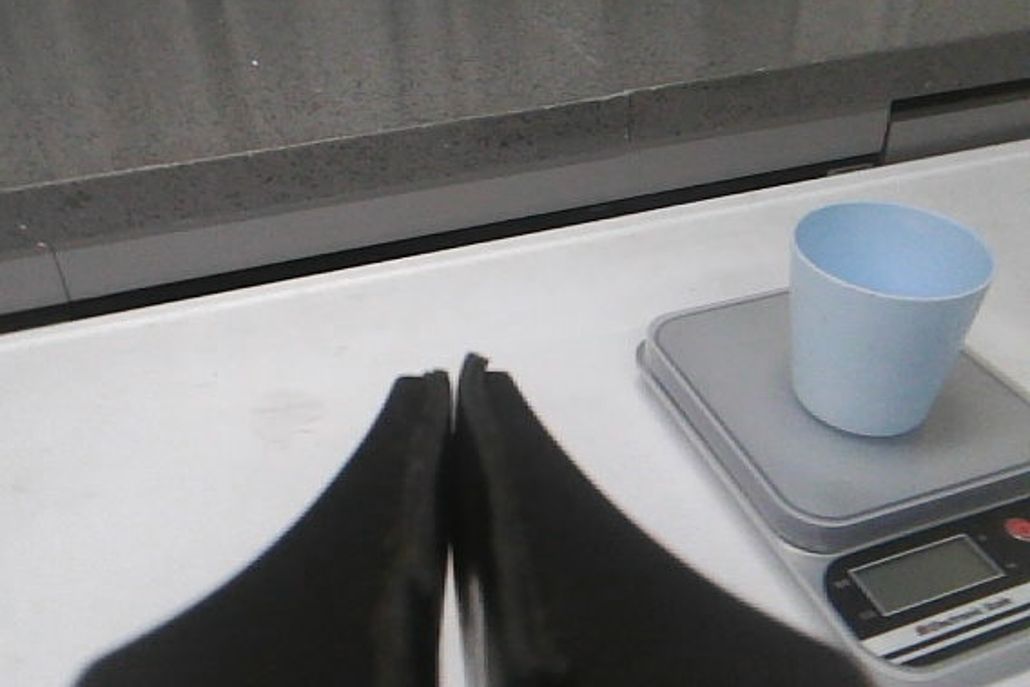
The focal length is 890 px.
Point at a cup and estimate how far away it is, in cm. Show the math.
Position in the image: (891, 276)
Endpoints: (870, 435), (899, 205)
Apparent size = sqrt((899 - 870)**2 + (435 - 205)**2) = 232 px
True size ~ 9.9 cm
Depth = focal length * true size / apparent size = 890 * 9.9 / 232 = 38.0 cm
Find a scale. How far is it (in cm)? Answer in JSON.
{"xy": [903, 530], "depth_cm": 36.1}
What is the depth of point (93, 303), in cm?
56.5
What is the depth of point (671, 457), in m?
0.431
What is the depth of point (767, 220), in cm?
61.4
